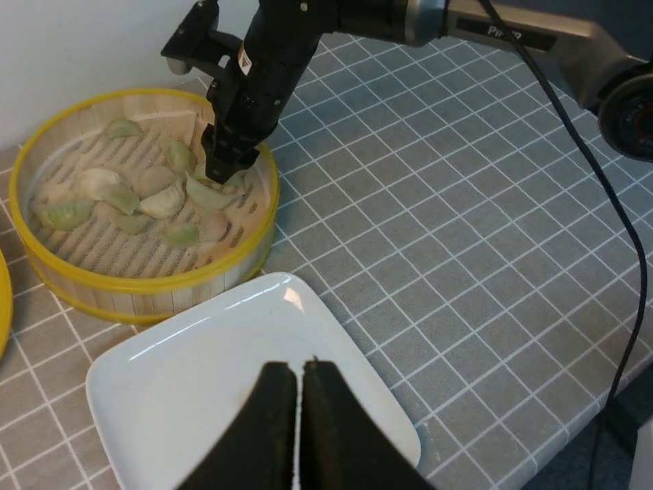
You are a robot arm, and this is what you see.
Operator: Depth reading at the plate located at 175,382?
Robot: About 54.0 centimeters
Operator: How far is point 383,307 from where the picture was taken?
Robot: About 64.0 centimeters
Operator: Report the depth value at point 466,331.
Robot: About 64.0 centimeters
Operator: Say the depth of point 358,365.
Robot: About 57.5 centimeters
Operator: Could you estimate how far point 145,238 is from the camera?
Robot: About 59.4 centimeters
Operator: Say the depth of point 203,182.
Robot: About 64.2 centimeters
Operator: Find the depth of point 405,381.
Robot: About 59.3 centimeters
